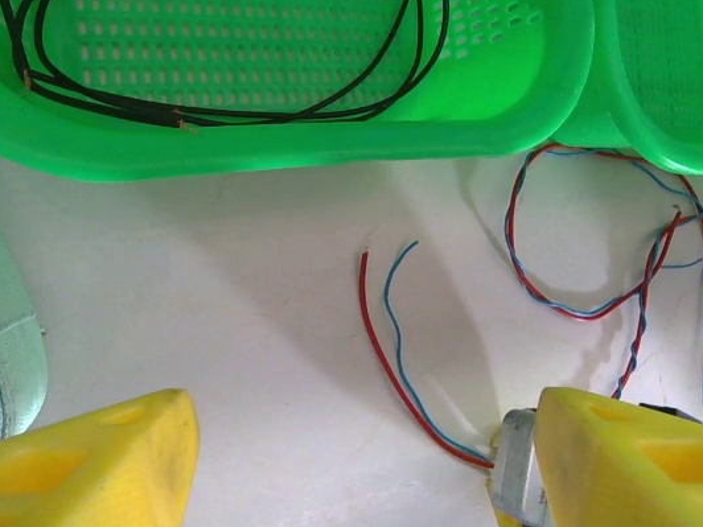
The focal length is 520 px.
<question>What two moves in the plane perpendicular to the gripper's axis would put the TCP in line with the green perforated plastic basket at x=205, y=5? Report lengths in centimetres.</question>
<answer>To line the gripper up with the green perforated plastic basket at x=205, y=5 in its own frame, it should move 8.0 cm left and 5.7 cm up.</answer>
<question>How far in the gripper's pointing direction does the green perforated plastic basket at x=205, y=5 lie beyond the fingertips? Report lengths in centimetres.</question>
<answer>Around 21.3 cm forward.</answer>
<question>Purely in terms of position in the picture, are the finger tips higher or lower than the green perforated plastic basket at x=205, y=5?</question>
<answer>The finger tips are lower in the picture.</answer>
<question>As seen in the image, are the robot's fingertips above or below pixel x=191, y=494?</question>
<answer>The robot's fingertips appear above pixel x=191, y=494 in the image.</answer>
